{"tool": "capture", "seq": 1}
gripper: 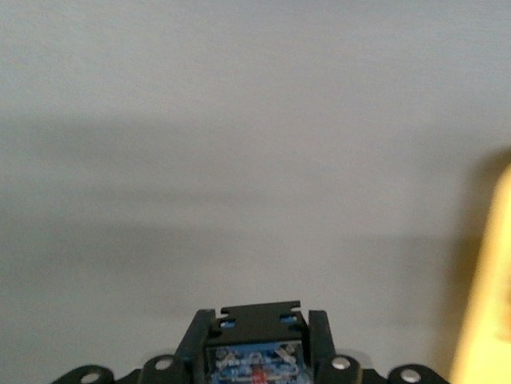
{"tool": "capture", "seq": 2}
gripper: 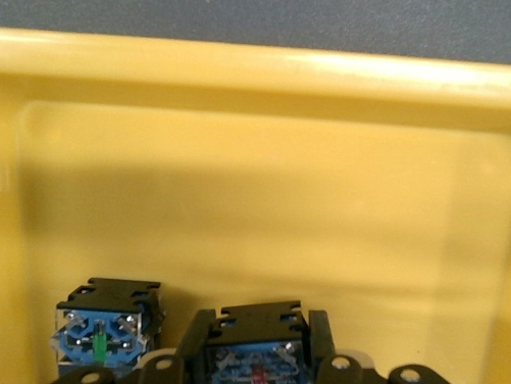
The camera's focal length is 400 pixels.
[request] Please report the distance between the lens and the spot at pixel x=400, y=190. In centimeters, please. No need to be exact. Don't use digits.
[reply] Seventeen centimetres.
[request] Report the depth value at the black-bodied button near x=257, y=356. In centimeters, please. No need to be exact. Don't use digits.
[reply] Thirteen centimetres.
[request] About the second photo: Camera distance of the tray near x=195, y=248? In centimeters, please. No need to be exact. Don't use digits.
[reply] Eighteen centimetres.
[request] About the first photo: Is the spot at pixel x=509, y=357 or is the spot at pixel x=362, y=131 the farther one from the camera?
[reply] The spot at pixel x=509, y=357.
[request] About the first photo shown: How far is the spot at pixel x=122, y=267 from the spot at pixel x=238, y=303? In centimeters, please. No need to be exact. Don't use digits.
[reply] Eleven centimetres.
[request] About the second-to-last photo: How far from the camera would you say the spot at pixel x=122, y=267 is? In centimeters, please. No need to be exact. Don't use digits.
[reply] Thirty-four centimetres.
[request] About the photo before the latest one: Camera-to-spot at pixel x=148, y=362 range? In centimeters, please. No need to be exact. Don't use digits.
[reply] Twelve centimetres.
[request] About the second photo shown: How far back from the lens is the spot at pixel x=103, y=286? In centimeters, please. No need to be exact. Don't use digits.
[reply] Seventeen centimetres.
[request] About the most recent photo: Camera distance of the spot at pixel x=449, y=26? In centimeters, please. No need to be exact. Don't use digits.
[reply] Fifteen centimetres.
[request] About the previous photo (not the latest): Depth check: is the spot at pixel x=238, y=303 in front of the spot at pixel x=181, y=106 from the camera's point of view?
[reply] No.
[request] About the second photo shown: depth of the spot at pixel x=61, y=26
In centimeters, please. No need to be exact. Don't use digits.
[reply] Seventeen centimetres.
